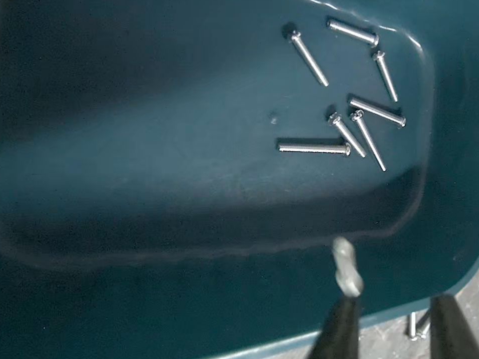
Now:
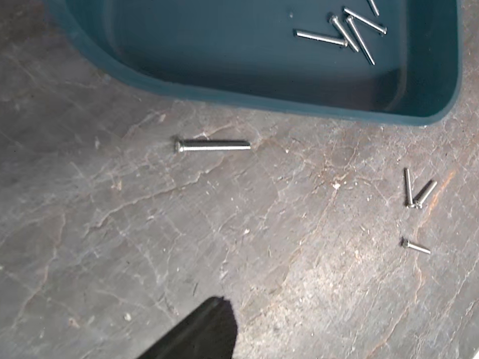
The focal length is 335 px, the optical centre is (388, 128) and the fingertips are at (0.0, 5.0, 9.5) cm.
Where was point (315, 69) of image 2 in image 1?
[304, 189]
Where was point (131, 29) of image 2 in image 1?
[12, 183]
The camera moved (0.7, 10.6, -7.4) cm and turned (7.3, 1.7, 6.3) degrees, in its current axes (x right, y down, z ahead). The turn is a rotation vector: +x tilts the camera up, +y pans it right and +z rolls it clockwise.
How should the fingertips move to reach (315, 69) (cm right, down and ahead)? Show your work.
Match in image 1: (304, 189)
Lens distortion: small
With the camera's turn undone = (304, 189) rotated by (-7.3, -1.7, -6.3) degrees = (300, 245)
Parallax in y = 245 - 69 = 176 px
Pixels from centre = 245 - 128 = 117 px
Depth = (focal length × move down - pixels from centre × move ahead) / parallax = (335 × 10.6 - 117 × (-7.4)) / 176 = (3551 - (-865.8)) / 176 = 4416.8 / 176 = 25.1 cm
Right of the camera ≈ -5.4 cm
Down from the camera ≈ -4.2 cm
From the fingertips = (right, down, depth) - fingertips = (-5.4, -4.2, 25.1) - (0.0, 5.0, 9.5) = (-5.4, -9.2, 15.6) cm
Between the fingers? no
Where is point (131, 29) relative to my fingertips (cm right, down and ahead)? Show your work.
Match in image 1: (12, 183)
Lens distortion: small
With the camera's turn undone = (12, 183) rotated by (-7.3, -1.7, -6.3) degrees = (-15, 276)
Parallax in y = 276 - 29 = 247 px
Pixels from centre = 276 - 128 = 148 px
Depth = (focal length × move down - pixels from centre × move ahead) / parallax = (335 × 10.6 - 148 × (-7.4)) / 247 = (3551 - (-1095.2)) / 247 = 4646.2 / 247 = 18.8 cm
Right of the camera ≈ -14.5 cm
Down from the camera ≈ -5.2 cm
From the fingertips = (right, down, depth) - fingertips = (-14.5, -5.2, 18.8) - (0.0, 5.0, 9.5) = (-14.5, -10.2, 9.3) cm
Between the fingers? no
